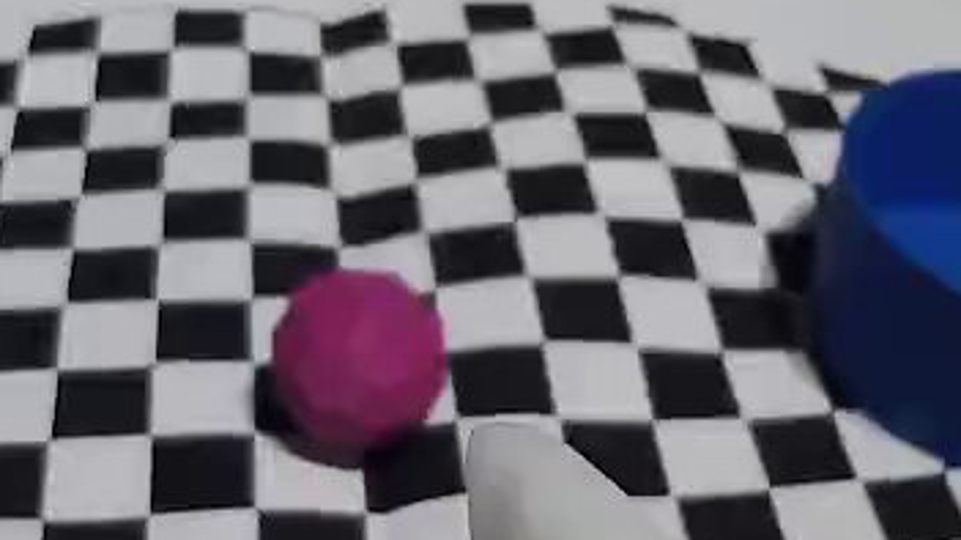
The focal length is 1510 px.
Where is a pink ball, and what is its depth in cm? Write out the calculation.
Pixel: (357, 338)
Endpoints: (360, 272), (360, 453)
Span in the image = 453 - 272 = 181 px
Physical span ~ 3.4 cm
Depth = focal length * physical span / span in the image = 1510 * 3.4 / 181 = 28.4 cm
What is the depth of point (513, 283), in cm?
32.2
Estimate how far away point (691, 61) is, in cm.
39.5
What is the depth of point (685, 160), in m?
0.360
